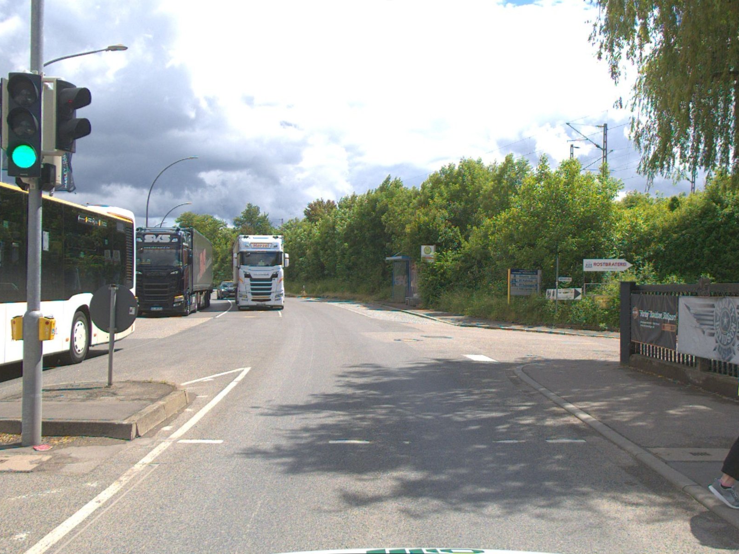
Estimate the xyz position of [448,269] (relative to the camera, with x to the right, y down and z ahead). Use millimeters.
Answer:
(4349, -380, 41123)

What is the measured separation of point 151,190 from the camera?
54.5 meters

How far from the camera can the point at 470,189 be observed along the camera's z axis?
4392 centimetres

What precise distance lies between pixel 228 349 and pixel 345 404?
8.47m

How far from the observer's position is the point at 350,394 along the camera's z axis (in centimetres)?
1005

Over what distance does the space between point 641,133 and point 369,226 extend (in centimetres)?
4185

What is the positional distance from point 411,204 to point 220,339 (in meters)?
34.8

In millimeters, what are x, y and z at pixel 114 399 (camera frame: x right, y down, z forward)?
(-2848, 1302, 8413)

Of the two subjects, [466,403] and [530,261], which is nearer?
[466,403]

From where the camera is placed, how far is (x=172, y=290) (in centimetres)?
3366

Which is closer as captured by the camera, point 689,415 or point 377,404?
point 689,415

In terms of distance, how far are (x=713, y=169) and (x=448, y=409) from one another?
37.9 ft

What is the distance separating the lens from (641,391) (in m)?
9.82

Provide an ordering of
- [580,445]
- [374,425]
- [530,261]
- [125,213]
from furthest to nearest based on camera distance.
[530,261] > [125,213] > [374,425] > [580,445]

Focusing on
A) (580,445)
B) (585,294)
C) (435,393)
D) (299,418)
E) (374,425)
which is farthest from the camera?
(585,294)

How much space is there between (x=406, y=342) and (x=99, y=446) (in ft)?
41.3

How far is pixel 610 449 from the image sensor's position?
669cm

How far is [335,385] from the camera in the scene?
1087cm

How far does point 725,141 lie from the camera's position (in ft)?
55.8

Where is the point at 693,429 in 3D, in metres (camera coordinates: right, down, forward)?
(3.22, 1.45, 7.36)

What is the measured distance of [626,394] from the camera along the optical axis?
9.58 m

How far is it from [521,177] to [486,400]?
29.0 meters

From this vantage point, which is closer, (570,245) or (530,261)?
(570,245)
